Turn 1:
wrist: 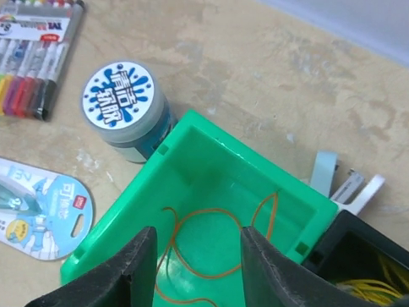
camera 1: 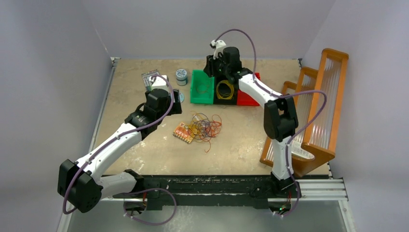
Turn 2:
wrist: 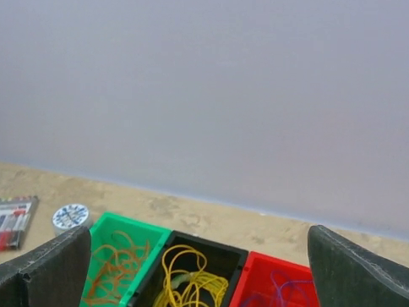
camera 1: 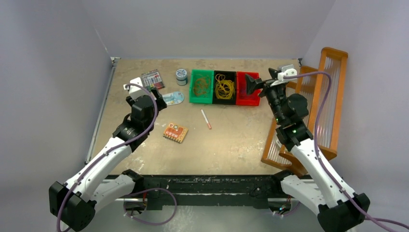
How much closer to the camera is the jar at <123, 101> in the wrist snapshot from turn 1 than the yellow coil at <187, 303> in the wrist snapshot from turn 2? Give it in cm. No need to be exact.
23 cm

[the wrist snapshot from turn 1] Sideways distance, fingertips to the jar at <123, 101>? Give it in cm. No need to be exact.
left 6 cm

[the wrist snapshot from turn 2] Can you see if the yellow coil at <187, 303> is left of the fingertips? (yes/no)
yes

